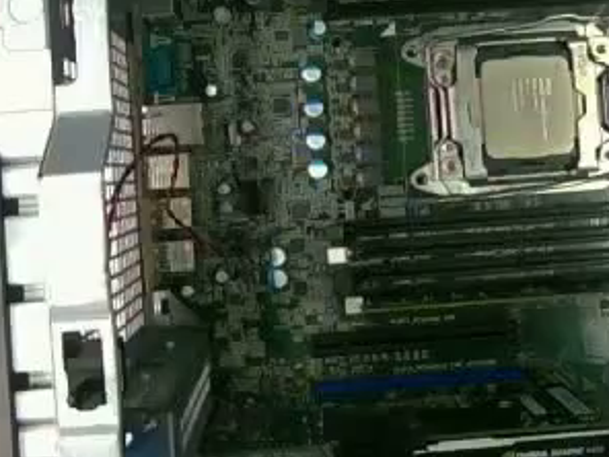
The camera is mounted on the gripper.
the silver processor at pixel <527, 95> further than 20 inches from cam
=> Nope
Camera distance of the spot at <556, 77>? Answer in inches. Tell me briefly.
=> Estimated at 13.6 inches.
What's the range from the camera to the green motherboard at pixel <264, 130>? Answer in inches. Tell me briefly.
=> It's about 13.9 inches away.
Measure how far the silver processor at pixel <527, 95> and the green motherboard at pixel <264, 130> are from each other. Answer in inches. Tell me briefly.
=> Looks like 4.5 inches.
So how far away from us is the spot at <233, 155> in this picture? Answer in inches. Tell me briefly.
=> 14.0 inches from the camera.
